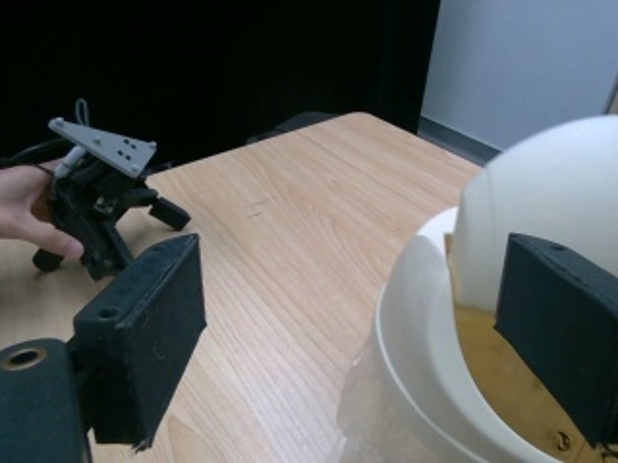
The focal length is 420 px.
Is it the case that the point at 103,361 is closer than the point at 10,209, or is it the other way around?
the point at 103,361

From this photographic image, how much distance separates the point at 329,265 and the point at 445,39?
1.494 meters

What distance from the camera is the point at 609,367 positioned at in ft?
0.219

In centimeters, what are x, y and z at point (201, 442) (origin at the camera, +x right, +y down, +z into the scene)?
(-7.2, 14.2, 28.2)

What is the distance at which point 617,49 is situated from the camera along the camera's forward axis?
1183 mm

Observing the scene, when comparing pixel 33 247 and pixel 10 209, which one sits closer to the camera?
pixel 10 209

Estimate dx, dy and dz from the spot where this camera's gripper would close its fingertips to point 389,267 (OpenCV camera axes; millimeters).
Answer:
(68, 29, 300)

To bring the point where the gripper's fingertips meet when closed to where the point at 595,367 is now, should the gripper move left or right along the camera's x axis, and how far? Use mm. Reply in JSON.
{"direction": "right", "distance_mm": 38}

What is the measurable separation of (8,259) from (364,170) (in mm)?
421

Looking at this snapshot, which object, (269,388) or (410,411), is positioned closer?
(410,411)

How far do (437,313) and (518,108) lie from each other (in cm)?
158.1

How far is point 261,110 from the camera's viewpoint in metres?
1.293

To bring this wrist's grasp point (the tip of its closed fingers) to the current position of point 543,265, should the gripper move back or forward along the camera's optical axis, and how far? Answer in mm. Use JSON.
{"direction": "back", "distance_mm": 30}

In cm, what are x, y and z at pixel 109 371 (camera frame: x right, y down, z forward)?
(-3.1, 2.2, 6.6)

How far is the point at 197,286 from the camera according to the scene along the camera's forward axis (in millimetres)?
94

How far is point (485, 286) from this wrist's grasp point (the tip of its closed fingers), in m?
0.057

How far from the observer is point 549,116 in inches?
55.47

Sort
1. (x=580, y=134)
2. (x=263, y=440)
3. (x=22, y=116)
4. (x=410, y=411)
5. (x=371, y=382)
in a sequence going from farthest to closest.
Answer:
(x=22, y=116) > (x=263, y=440) > (x=371, y=382) > (x=410, y=411) > (x=580, y=134)

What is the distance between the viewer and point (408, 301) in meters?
0.159

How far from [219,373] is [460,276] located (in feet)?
0.776

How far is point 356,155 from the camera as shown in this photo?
593 mm

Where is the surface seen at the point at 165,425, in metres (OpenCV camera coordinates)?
(-0.100, 0.135, 0.293)

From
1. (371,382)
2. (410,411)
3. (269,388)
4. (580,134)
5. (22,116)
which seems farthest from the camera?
(22,116)

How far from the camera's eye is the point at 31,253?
0.448 m

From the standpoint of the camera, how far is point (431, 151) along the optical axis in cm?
59.8

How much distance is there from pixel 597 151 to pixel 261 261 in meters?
0.334

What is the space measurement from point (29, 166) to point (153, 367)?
34.8cm
